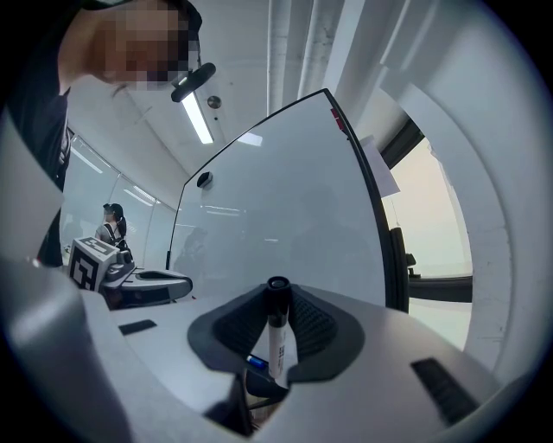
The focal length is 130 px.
Does the surface at 234,218 lie farther from the camera than the surface at 215,157? Return a boolean.
=> False
Does the surface at 338,208 lie farther from the camera than the surface at 207,202? Return a boolean.
=> False
Does the surface at 378,250 lie farther from the camera than the surface at 262,170? Return a boolean.
=> False
How far into the scene is the surface at 205,245, counting from the camera, in inches?
=> 20.6
Distance, the surface at 205,245 to the surface at 338,208, in inches?
=> 21.3
